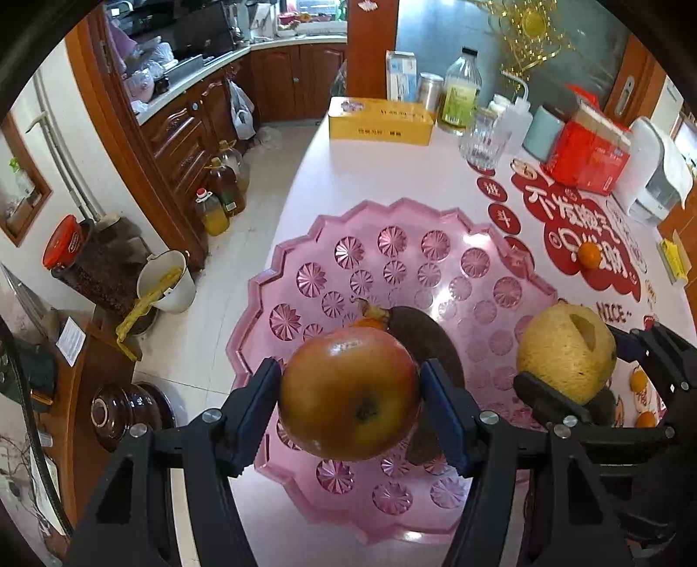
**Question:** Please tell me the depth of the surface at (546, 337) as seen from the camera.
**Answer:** 112 mm

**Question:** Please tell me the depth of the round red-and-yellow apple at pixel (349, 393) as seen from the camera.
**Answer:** 92 mm

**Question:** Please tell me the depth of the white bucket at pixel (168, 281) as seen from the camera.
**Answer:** 934 mm

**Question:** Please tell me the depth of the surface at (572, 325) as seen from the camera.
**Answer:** 107 mm

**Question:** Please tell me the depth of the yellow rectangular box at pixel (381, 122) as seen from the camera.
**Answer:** 378 mm

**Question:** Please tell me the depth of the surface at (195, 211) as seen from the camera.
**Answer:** 1091 mm

